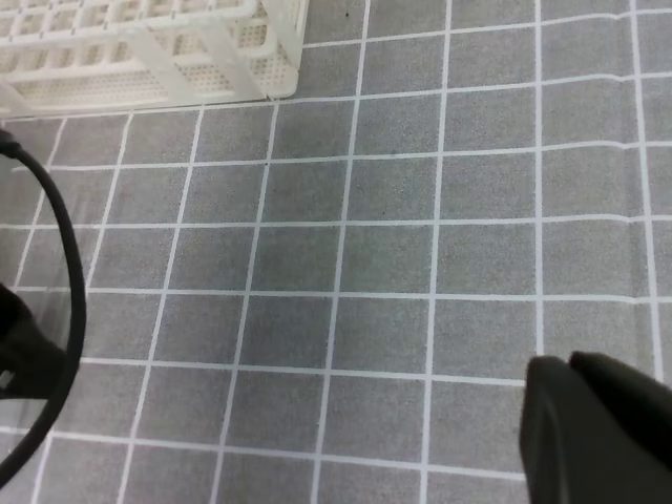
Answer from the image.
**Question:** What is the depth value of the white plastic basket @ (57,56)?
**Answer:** approximately 14.5 in

